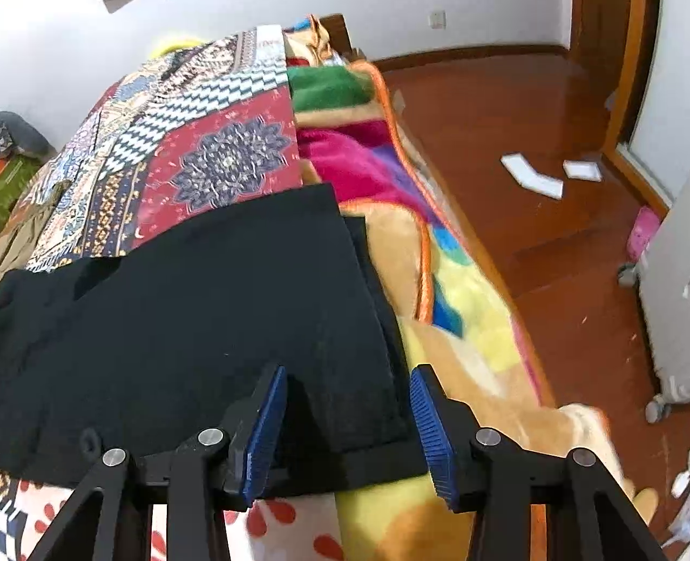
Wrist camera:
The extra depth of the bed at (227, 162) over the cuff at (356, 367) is 15 centimeters.
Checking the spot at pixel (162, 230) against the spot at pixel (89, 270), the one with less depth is the spot at pixel (89, 270).
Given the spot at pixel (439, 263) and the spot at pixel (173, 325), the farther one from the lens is the spot at pixel (439, 263).
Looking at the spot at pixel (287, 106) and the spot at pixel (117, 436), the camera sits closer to the spot at pixel (117, 436).
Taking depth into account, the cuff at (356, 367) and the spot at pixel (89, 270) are 22 centimeters apart.
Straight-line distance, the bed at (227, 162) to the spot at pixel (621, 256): 96 centimeters.
